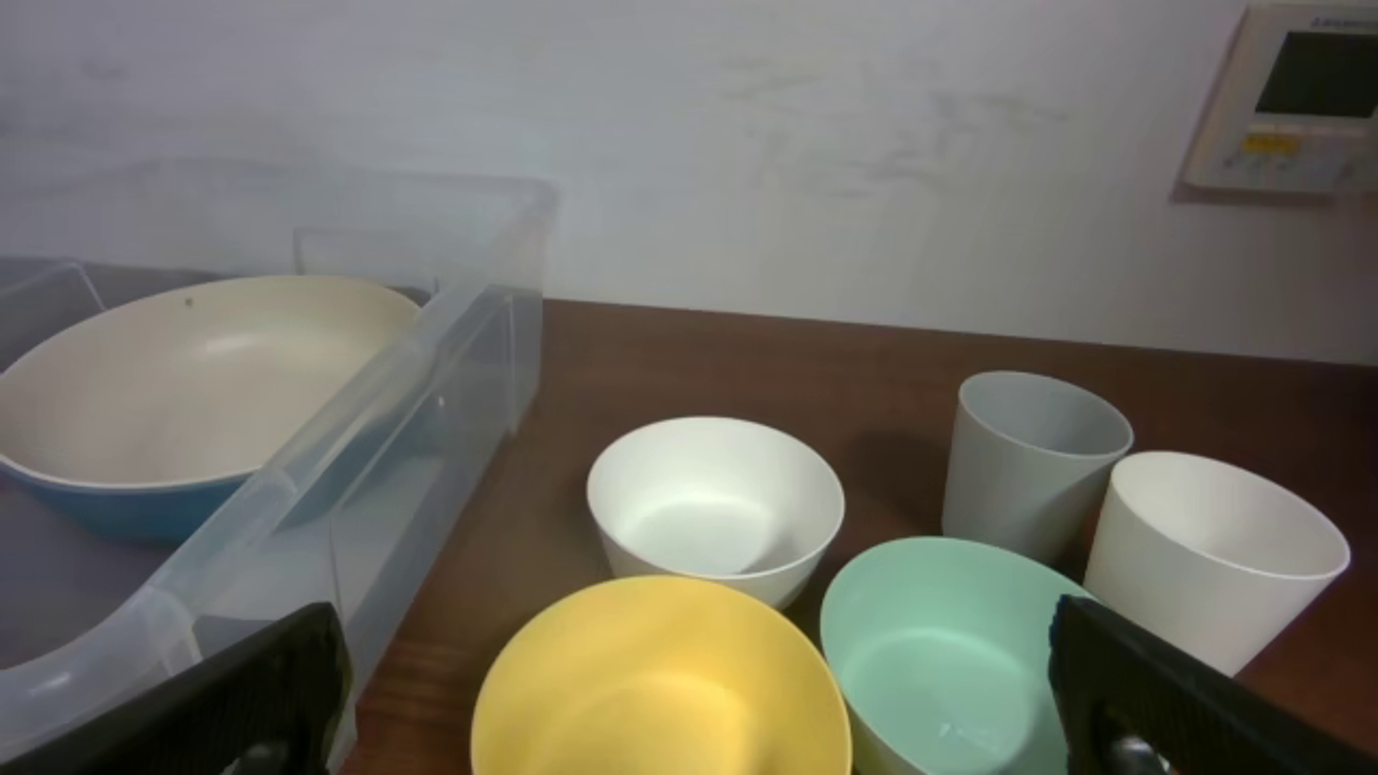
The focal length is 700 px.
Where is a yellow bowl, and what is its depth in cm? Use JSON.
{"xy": [657, 679], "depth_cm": 27.9}
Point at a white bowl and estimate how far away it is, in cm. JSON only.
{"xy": [715, 494], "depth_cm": 38.0}
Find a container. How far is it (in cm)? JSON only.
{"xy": [328, 534], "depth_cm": 21.6}
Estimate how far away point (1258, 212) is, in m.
0.538
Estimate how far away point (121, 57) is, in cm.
56.7
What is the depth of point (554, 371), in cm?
51.4
